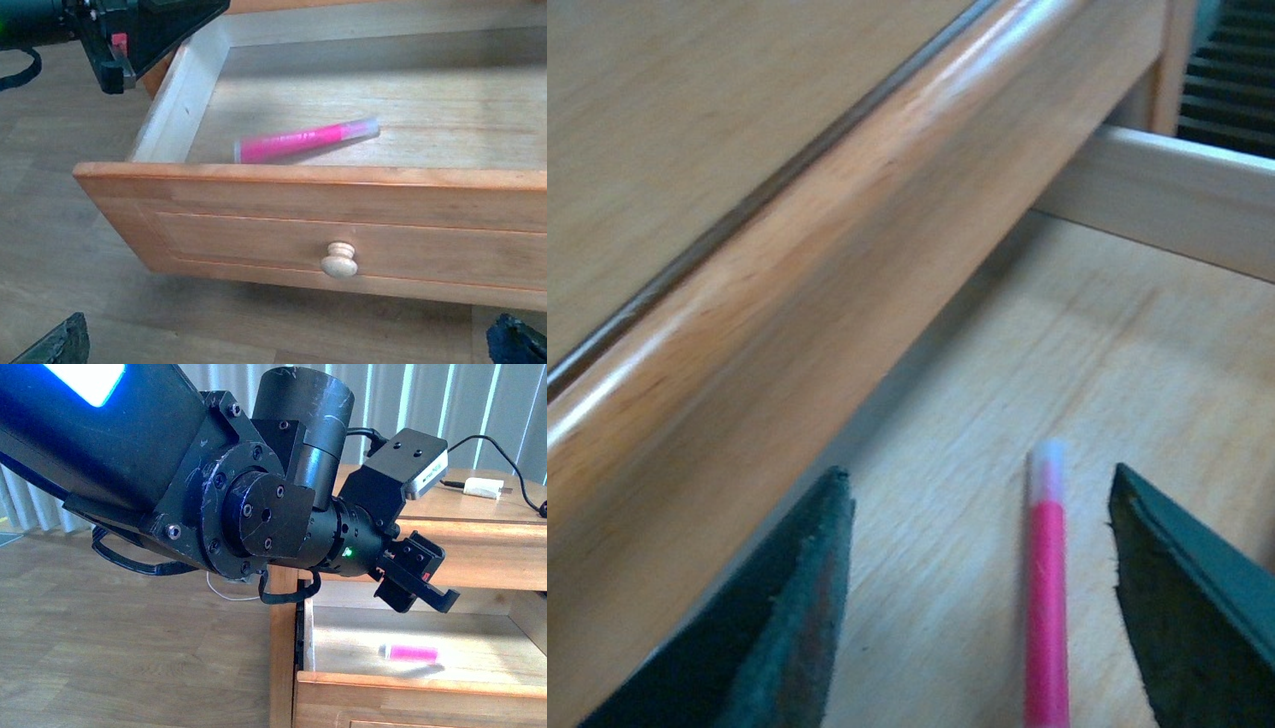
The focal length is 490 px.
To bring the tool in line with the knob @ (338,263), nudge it right.
